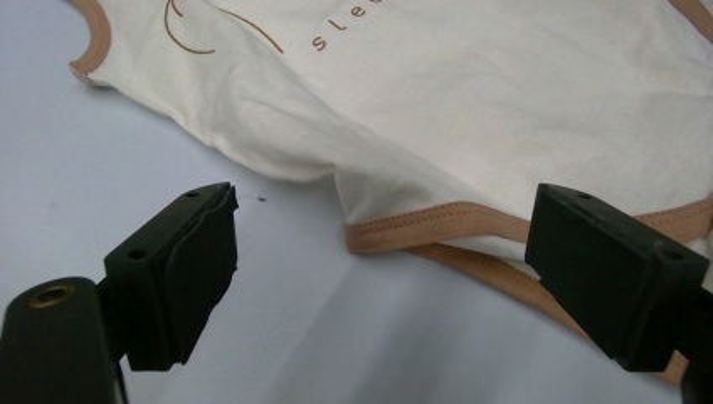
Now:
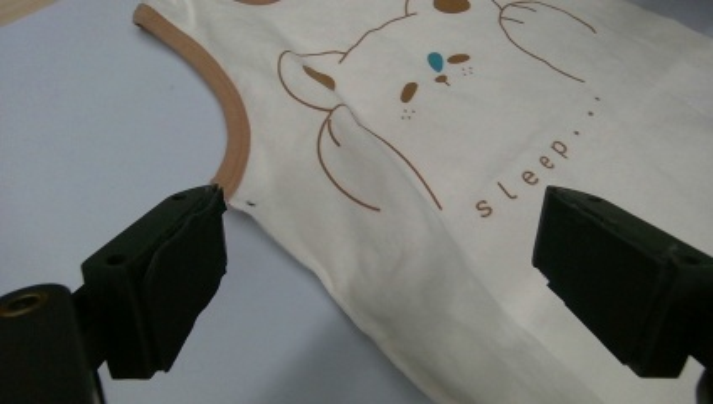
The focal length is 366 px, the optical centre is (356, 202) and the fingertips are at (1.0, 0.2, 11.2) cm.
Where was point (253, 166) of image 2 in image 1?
[115, 53]
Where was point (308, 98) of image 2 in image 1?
out of view
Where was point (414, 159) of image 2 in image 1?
[252, 17]
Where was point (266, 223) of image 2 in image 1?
[129, 90]
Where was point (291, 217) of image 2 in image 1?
[148, 81]
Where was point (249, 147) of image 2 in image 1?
[110, 38]
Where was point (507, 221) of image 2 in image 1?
[339, 48]
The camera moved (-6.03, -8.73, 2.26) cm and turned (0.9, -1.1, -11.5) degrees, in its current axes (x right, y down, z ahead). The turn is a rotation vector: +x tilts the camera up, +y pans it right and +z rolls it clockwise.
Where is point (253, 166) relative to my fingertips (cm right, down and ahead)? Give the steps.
Match in image 1: (115, 53)
Lens distortion: small
With the camera's turn undone = (115, 53) rotated by (-0.9, 1.1, 11.5) degrees = (160, 18)
Disparity in y = 18 - 166 = -148 px
Pixels from centre = 18 - 202 = -184 px
Depth = (focal length * move down - pixels from centre * move ahead) / disparity = (366 * (-8.73) - (-184) * 2.26) / (-148) = (-3195.18 - (-415.84)) / (-148) = -2779.34 / (-148) = 18.8 cm
Right of the camera = (x - centre x) * depth / focal length = (253 - 356) * 18.8 / 366 = -5.3 cm
Down from the camera = (y - centre y) * depth / focal length = (166 - 202) * 18.8 / 366 = -1.8 cm
Offset = (right, down, depth) - fingertips = (-5.3, -1.8, 18.8) - (1.0, 0.2, 11.2) = (-6.3, -2.0, 7.6) cm
Would closing now pinch that exact spot? no
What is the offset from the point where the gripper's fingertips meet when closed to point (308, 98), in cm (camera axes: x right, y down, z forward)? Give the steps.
Match in image 1: out of view, so can't triangulate
Depth ≈ 19.9 cm
Right of the camera = (x - centre x) * depth / focal length = (308 - 356) * 19.9 / 366 = -2.6 cm
Down from the camera = (y - centre y) * depth / focal length = (98 - 202) * 19.9 / 366 = -5.7 cm
Offset = (right, down, depth) - fingertips = (-2.6, -5.7, 19.9) - (1.0, 0.2, 11.2) = (-3.6, -5.9, 8.7) cm
Would closing now pinch that exact spot? no
